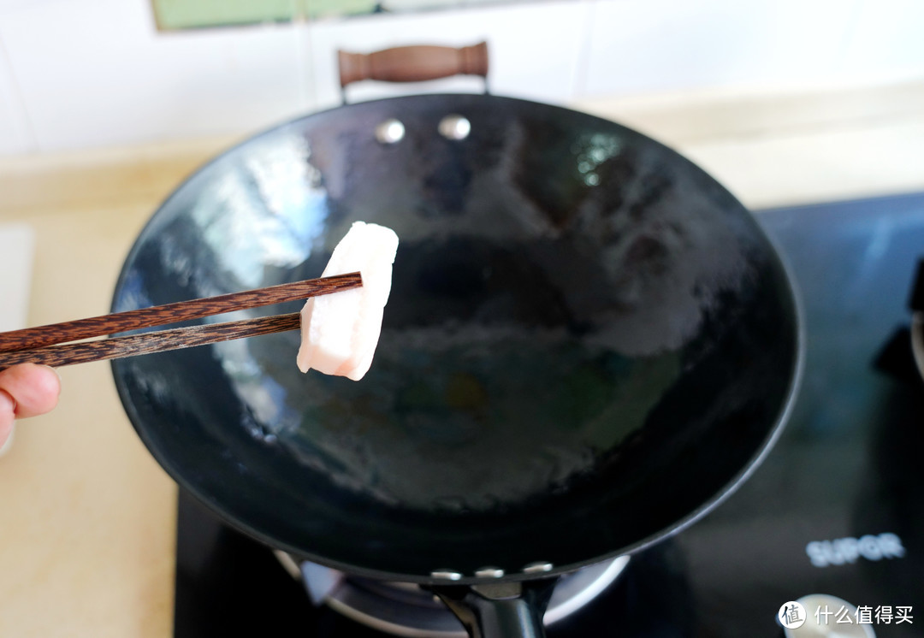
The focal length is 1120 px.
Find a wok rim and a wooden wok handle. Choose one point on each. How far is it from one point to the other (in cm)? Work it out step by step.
Wok rim: pixel (515, 575), depth ≈ 46.9 cm
Wooden wok handle: pixel (413, 62), depth ≈ 64.6 cm
Difference across the image ≈ 26.0 cm
Depth difference = 64.6 - 46.9 = 17.7 cm
Straight-line distance = √(difference across the image² + depth difference²) = √(26.0² + 17.7²) = 31.5 cm
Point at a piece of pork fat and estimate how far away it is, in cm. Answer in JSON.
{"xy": [350, 310], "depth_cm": 47.8}
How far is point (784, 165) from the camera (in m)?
0.788
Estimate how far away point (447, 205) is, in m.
0.677
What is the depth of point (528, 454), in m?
0.610
